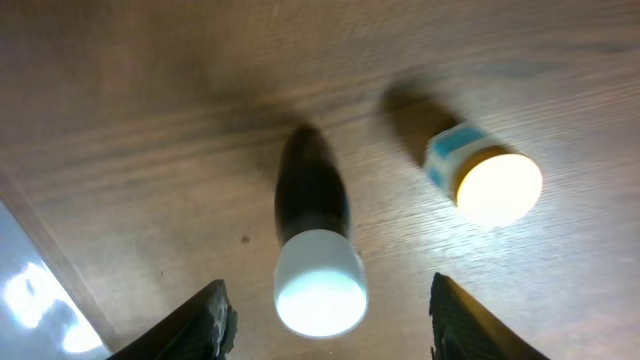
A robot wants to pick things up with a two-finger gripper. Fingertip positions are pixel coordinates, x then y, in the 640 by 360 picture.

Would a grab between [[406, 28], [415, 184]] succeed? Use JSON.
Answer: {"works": false, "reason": "slips"}

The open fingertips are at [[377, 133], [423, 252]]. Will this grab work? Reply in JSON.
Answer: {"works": false, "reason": "misses"}

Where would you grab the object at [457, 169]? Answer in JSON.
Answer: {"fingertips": [[432, 206], [508, 122]]}

